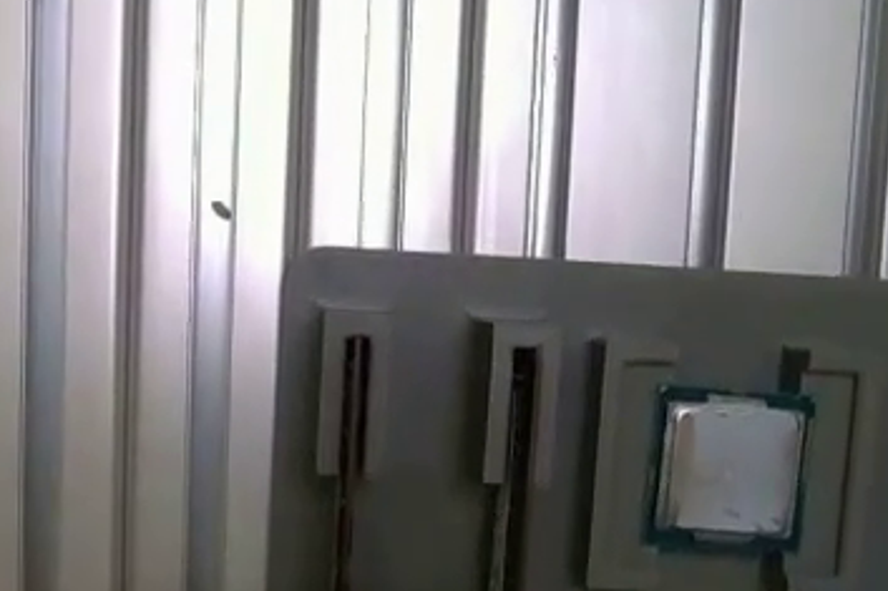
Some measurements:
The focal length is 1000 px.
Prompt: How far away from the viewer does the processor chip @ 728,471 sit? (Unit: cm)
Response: 22.5 centimetres.

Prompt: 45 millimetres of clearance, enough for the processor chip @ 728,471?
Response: Yes.

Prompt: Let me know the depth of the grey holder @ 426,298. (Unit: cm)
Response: 23.1 centimetres.

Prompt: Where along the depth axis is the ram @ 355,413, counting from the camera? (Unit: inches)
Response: 8.5 inches.

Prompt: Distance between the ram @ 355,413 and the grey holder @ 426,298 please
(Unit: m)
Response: 0.034 metres.

